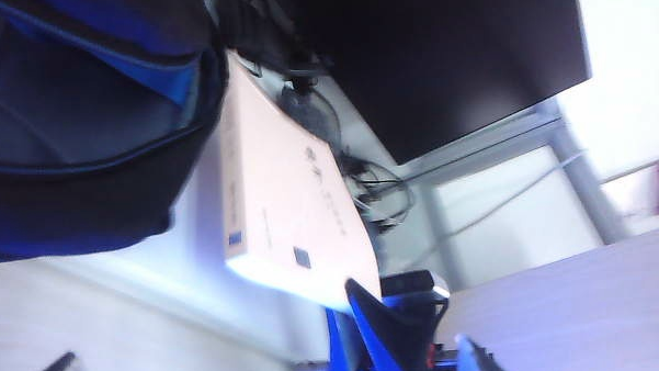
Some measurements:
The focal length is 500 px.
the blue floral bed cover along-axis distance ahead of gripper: No blue floral bed cover in view
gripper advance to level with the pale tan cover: 264 mm
